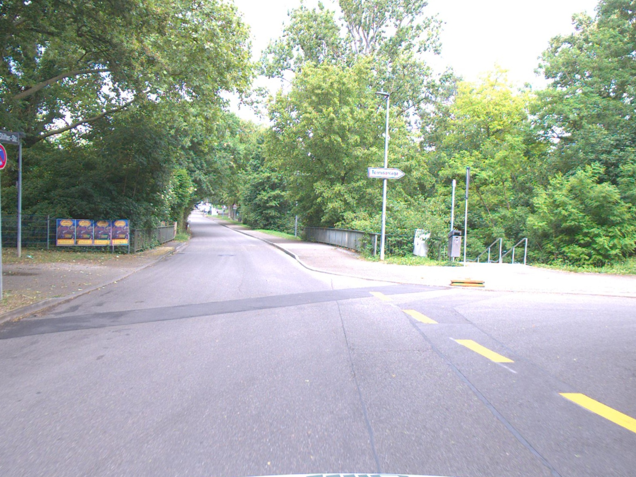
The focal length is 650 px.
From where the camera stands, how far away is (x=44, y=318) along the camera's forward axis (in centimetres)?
1014

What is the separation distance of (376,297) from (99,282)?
6751 millimetres

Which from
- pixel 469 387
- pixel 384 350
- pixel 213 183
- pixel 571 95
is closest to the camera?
pixel 469 387

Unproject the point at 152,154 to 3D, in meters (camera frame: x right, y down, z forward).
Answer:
(-6.77, -3.30, 26.63)

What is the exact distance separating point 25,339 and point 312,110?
104 feet

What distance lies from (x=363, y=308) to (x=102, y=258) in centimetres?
1448

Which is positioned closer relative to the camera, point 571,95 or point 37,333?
point 37,333

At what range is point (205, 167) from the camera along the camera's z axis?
56158 mm

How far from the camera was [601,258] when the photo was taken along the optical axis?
2656 centimetres

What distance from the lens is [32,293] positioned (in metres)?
13.4

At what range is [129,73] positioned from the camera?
13529 mm

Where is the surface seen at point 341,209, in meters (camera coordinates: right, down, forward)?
(1.40, -1.65, 39.08)

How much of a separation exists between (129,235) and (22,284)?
490 inches

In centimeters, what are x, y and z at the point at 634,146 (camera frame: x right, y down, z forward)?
(1320, -364, 2690)

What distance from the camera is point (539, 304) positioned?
1299cm

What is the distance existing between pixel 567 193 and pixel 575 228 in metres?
1.90

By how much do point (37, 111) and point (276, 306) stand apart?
22.0 metres

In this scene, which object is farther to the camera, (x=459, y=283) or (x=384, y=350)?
(x=459, y=283)

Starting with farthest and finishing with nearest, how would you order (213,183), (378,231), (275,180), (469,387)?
(275,180) > (213,183) > (378,231) > (469,387)

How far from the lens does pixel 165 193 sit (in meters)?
29.1

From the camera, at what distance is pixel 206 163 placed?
56.3m

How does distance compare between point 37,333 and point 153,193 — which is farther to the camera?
point 153,193

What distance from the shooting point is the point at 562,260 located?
89.8 feet
